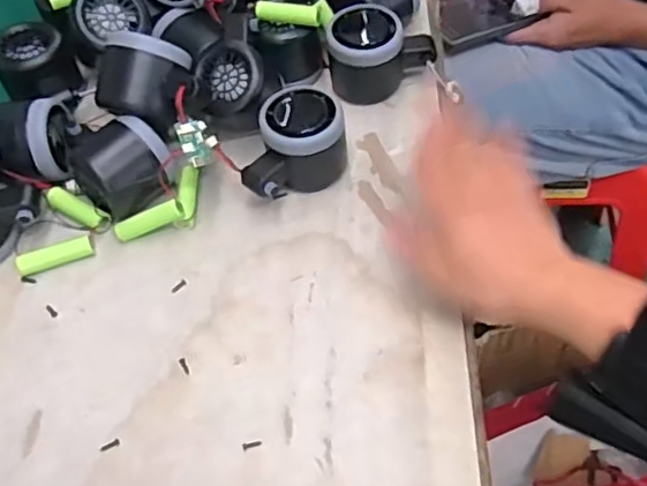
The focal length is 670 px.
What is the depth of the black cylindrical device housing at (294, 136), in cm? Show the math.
Endpoints: (295, 86), (295, 192)
Actual size ≈ 7.5 cm
Size in the image = 192 - 86 = 106 px
Distance from the camera = focal length * actual size / size in the image = 670 * 7.5 / 106 = 47.4 cm
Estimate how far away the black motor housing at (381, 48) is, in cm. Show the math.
Endpoints: (326, 55), (437, 55)
Actual size ≈ 8.7 cm
Size in the image = 437 - 326 = 111 px
Distance from the camera = focal length * actual size / size in the image = 670 * 8.7 / 111 = 52.5 cm
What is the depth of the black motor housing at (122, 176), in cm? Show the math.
Endpoints: (83, 193), (163, 139)
Actual size ≈ 6.7 cm
Size in the image = sqrt((163 - 83)^2 + (193 - 139)^2) = 97 px
Distance from the camera = focal length * actual size / size in the image = 670 * 6.7 / 97 = 46.3 cm
